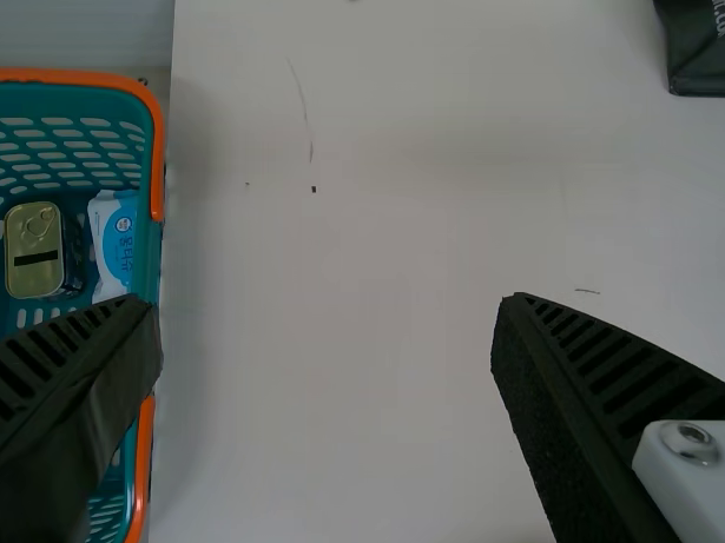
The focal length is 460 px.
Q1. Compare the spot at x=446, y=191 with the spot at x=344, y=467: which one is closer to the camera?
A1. The spot at x=344, y=467

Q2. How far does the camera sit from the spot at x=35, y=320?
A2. 50.2 cm

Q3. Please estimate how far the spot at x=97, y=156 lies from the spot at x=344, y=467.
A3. 38.4 cm

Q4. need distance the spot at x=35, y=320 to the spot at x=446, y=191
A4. 46.4 cm

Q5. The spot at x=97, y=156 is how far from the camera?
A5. 45.8 cm

